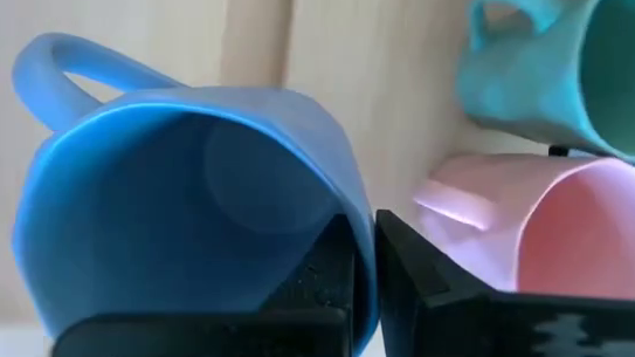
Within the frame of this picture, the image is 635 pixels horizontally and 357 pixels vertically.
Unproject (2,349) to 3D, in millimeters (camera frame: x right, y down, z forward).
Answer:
(-210, 114, 254)

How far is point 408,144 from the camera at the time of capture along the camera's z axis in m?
0.248

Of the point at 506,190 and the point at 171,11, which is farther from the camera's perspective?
the point at 171,11

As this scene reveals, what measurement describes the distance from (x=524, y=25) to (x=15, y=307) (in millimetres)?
348

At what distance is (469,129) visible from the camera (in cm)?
25.6

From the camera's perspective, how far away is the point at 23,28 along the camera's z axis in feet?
0.753

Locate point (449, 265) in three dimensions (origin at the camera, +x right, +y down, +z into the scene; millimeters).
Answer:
(26, 17, 74)

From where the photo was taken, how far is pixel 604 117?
19.4 cm

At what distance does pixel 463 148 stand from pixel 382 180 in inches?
2.39

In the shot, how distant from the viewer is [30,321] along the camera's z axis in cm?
25.5

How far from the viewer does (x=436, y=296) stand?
0.205ft

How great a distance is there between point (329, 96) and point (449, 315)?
19.7 centimetres

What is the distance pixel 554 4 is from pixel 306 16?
4.99 inches

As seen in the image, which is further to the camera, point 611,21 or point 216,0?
point 216,0

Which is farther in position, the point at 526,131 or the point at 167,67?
the point at 167,67

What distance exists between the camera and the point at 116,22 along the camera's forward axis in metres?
0.240

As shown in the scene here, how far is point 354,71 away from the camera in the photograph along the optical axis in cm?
23.5

